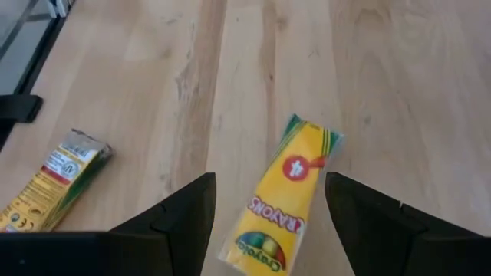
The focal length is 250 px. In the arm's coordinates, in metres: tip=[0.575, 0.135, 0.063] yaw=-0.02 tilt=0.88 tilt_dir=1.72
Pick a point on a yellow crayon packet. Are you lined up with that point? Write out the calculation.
Yellow crayon packet: pixel (259, 249)
Spot straight below the gripper: (274, 192)
Offset right in the picture ≈ -0.009 m
Offset up in the picture ≈ -0.025 m
Picture right, in the arm's axes = (cos(yaw), sin(yaw)) = (cos(-0.02), sin(-0.02)) = (1.000, -0.020)
Picture up, in the arm's axes = (-sin(yaw), cos(yaw)) = (0.020, 1.000)
Move = offset right × picture right + offset up × picture up = -0.009 × (1.000, -0.020) + (-0.025) × (0.020, 1.000) = (-0.009, -0.025) m
Goal = tip + move = (0.575, 0.135) + (-0.009, -0.025) = (0.566, 0.110) m
Length of the move = √((-0.009)² + (-0.025)²) = 0.027 m
Lined up (within 0.02 m)? 0.027 ≥ 0.02, so no
